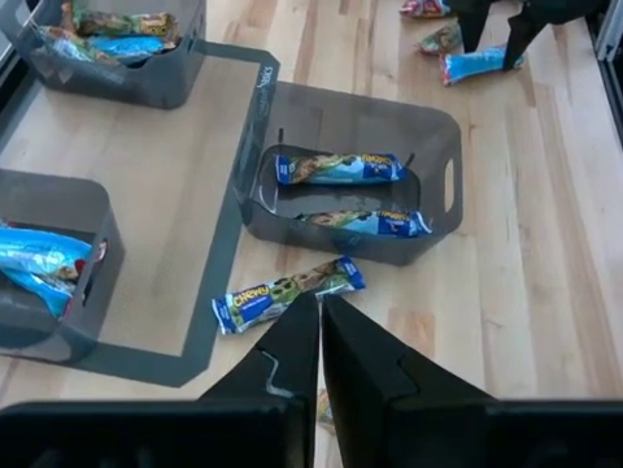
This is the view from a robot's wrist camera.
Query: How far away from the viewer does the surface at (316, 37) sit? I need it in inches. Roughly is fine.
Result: 22 inches
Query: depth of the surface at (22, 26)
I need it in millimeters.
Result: 425 millimeters
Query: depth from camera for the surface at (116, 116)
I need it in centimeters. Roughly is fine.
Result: 46 centimeters
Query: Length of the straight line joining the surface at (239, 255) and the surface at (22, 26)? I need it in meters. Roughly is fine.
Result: 0.34 meters
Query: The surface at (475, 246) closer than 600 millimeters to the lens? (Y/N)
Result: Y
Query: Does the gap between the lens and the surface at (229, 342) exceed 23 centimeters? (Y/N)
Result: Y
